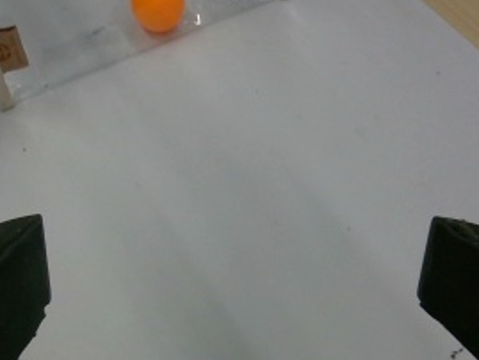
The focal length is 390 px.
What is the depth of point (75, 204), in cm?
24.1
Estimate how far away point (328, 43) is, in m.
0.310
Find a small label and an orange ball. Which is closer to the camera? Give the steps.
Small label: at (2, 38), depth: about 22.5 cm
Orange ball: at (152, 15), depth: about 28.4 cm
Comparison: 22.5 < 28.4
Closer to the camera: small label
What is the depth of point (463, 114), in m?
0.289
